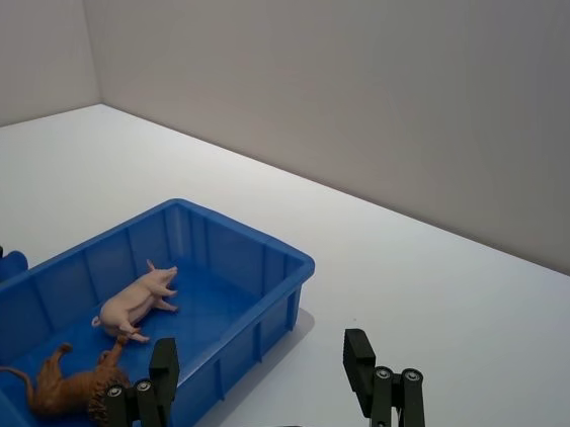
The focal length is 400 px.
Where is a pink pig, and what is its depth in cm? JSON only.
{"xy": [124, 311], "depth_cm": 34.4}
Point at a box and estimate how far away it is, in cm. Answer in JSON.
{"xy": [238, 282], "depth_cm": 40.9}
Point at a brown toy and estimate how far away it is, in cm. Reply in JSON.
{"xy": [59, 395], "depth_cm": 27.8}
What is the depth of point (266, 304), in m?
0.30
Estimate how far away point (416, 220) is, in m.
0.54
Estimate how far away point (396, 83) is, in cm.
47.9
